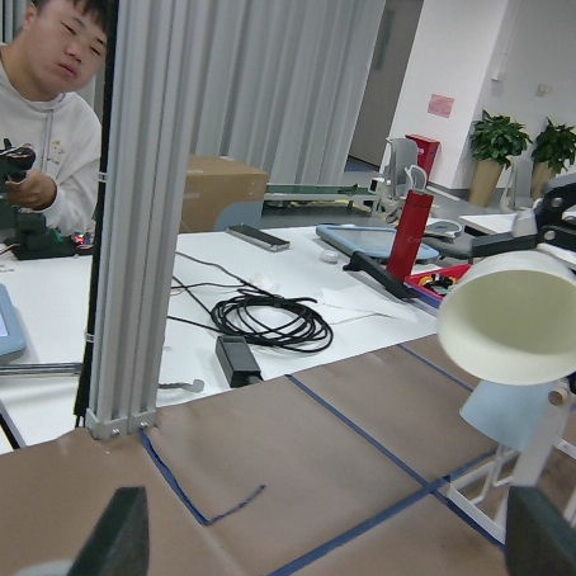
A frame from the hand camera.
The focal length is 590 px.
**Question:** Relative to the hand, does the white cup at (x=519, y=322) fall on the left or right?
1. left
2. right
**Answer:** 2. right

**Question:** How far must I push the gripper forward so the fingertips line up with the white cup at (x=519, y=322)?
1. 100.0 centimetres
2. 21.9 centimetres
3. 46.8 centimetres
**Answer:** 2. 21.9 centimetres

